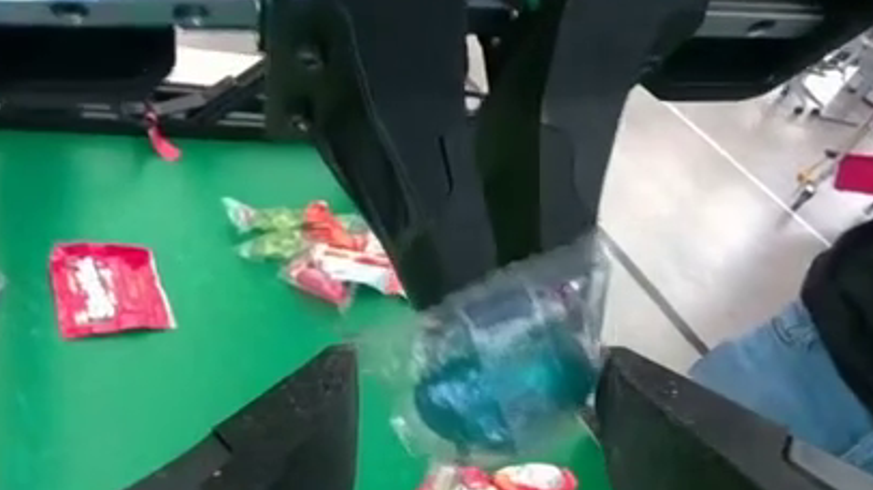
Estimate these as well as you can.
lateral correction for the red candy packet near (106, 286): 23.1 centimetres to the left
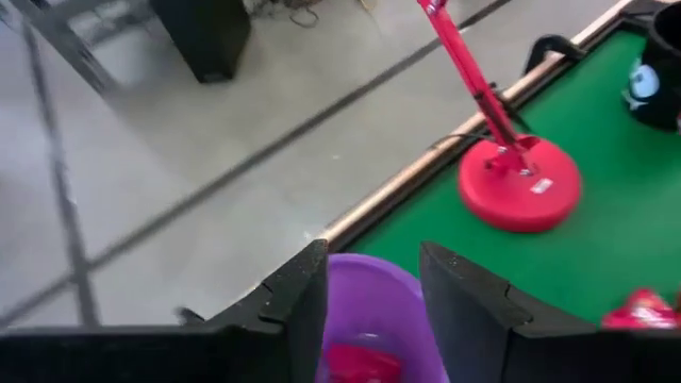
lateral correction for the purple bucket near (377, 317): 2.3 centimetres to the right
